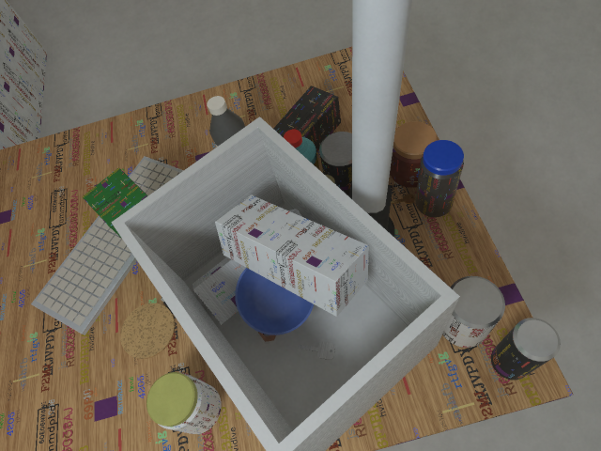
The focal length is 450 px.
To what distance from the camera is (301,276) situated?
579mm

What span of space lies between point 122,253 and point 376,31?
63.5cm

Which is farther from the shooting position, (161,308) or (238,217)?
(161,308)

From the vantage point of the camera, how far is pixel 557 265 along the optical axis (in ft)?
4.597

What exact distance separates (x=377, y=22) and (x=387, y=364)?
0.333 m

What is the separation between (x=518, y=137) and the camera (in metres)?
1.650

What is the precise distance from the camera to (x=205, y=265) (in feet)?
2.645

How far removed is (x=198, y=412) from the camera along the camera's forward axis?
60.1cm

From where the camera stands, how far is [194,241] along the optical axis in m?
0.741

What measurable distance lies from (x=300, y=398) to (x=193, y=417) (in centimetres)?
16.1

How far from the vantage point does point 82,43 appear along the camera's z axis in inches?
92.11

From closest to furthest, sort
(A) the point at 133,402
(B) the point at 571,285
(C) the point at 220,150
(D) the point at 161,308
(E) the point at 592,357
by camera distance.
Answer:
(C) the point at 220,150, (A) the point at 133,402, (D) the point at 161,308, (E) the point at 592,357, (B) the point at 571,285

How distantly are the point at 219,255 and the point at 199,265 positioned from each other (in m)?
0.040

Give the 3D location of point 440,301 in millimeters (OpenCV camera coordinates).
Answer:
(155, 83, 492)

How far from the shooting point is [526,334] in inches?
21.39

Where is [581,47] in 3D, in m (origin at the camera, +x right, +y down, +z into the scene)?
(1.143, -0.723, 1.811)

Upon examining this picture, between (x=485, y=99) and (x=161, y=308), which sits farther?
(x=485, y=99)
